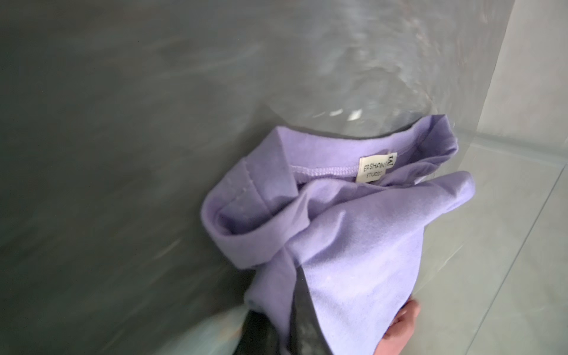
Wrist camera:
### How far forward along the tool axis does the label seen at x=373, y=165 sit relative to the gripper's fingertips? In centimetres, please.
4.9

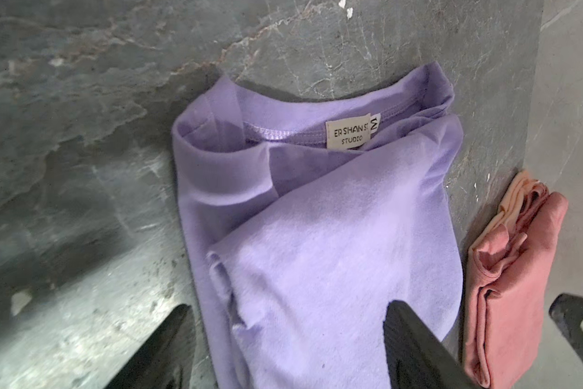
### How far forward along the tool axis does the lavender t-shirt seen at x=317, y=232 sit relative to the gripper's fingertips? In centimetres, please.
4.0

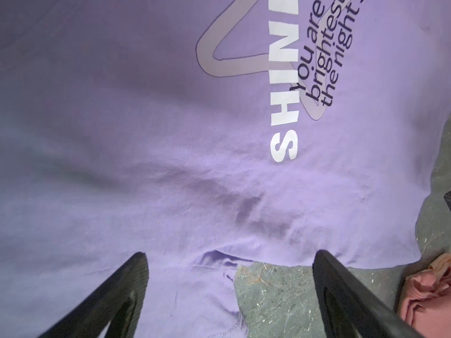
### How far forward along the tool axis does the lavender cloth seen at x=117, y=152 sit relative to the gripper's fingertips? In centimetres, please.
5.2

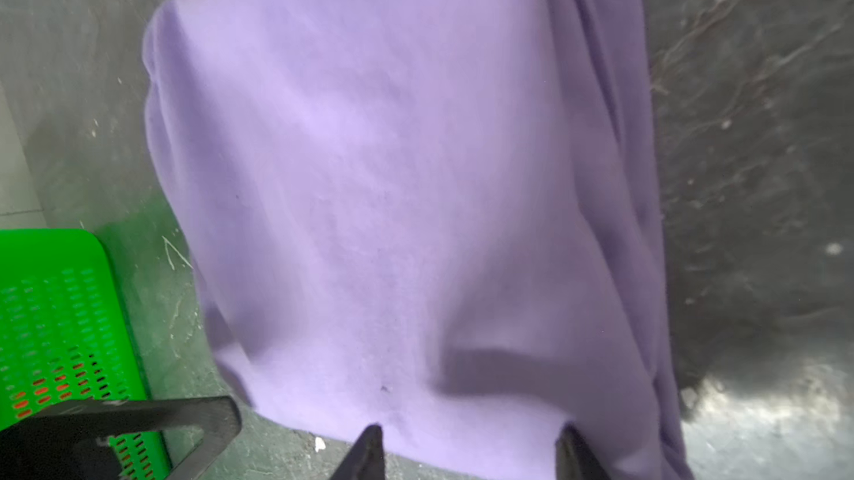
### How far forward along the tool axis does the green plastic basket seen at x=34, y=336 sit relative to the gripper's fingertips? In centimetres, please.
18.4

